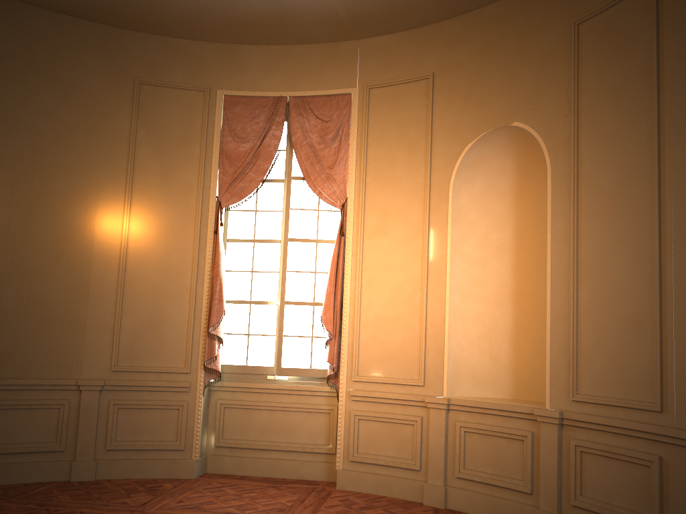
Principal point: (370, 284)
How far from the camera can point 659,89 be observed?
3776 mm

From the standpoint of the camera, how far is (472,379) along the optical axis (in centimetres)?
514

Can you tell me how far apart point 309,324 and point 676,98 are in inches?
142

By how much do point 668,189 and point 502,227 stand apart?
1.75 m

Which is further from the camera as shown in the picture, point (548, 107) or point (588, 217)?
point (548, 107)

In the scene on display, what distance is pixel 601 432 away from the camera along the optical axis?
3969mm

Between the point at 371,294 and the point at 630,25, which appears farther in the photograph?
the point at 371,294

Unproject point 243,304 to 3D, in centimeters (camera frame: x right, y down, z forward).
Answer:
(-127, 20, 593)

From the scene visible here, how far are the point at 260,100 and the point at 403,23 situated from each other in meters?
1.58

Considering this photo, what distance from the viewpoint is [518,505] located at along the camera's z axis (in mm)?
4416

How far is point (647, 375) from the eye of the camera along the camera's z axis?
369 centimetres

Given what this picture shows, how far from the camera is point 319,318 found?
5.77 metres

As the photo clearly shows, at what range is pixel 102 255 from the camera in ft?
18.1

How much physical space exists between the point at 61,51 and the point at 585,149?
474 cm

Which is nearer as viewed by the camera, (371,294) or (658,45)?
(658,45)

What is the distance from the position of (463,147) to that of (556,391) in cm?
220

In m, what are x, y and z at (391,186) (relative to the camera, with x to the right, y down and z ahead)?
(0.20, -0.91, 5.48)

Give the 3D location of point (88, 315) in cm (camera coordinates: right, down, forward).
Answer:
(-259, 29, 544)

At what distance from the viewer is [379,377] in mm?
5326

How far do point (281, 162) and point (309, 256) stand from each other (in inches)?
40.7

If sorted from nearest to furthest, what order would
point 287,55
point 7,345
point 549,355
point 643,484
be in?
point 643,484 → point 549,355 → point 7,345 → point 287,55

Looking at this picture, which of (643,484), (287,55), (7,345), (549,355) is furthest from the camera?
(287,55)

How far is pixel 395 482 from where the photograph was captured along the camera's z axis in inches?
201
